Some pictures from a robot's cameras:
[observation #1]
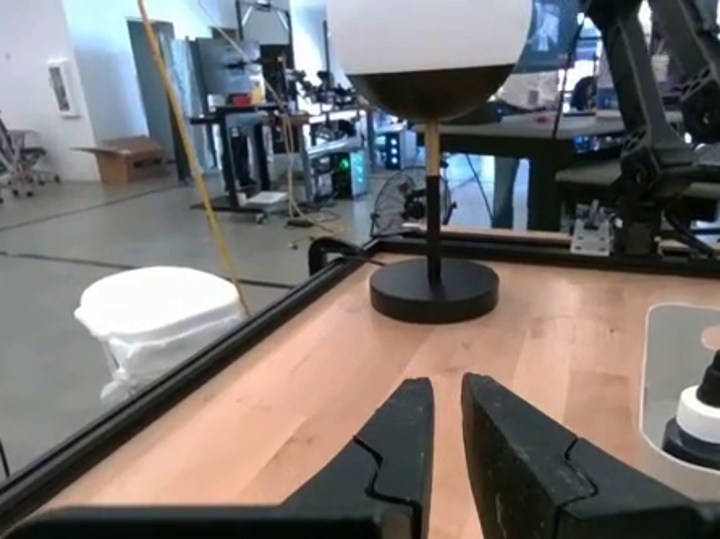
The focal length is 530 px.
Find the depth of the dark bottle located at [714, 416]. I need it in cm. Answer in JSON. {"answer_cm": 24.5}
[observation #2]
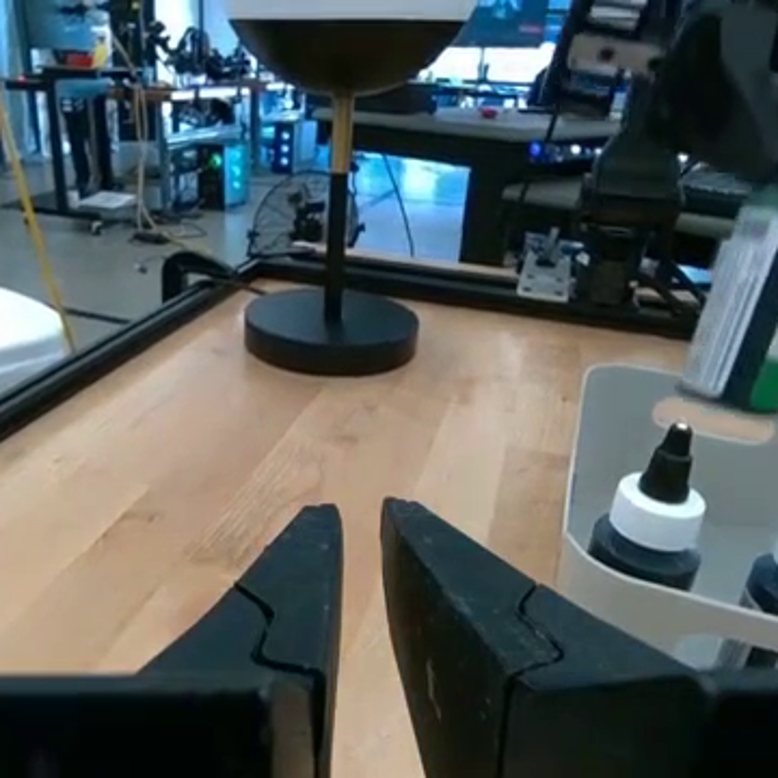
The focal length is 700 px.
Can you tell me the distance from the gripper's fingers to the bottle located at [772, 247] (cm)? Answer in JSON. {"answer_cm": 21.1}
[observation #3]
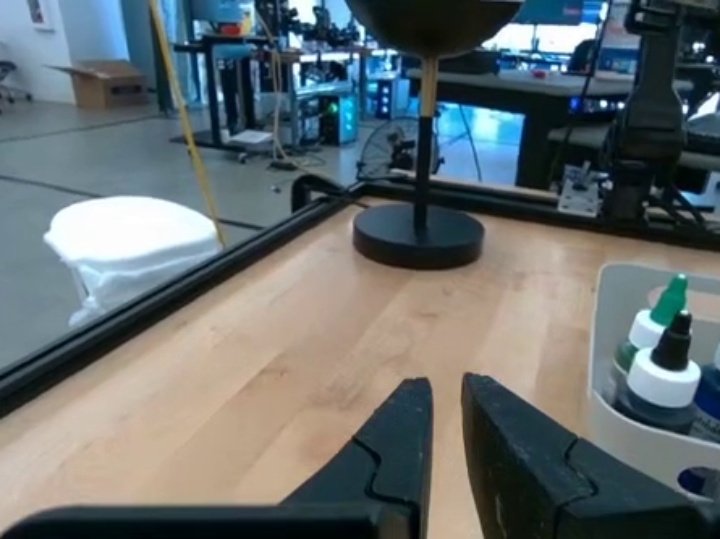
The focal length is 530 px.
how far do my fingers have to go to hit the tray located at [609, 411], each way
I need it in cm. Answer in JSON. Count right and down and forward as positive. {"right_cm": 8.6, "down_cm": 7.3, "forward_cm": 10.6}
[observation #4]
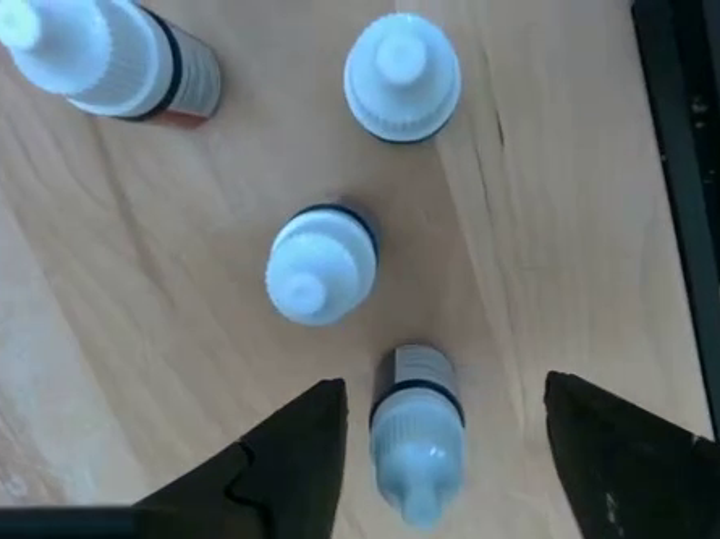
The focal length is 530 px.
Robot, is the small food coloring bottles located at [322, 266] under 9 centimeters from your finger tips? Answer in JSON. {"answer": true}
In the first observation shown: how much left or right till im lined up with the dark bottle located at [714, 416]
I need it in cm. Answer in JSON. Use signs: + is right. {"right_cm": 14.1}
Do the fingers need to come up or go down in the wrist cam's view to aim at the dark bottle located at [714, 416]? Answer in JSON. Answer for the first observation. {"answer": "down"}
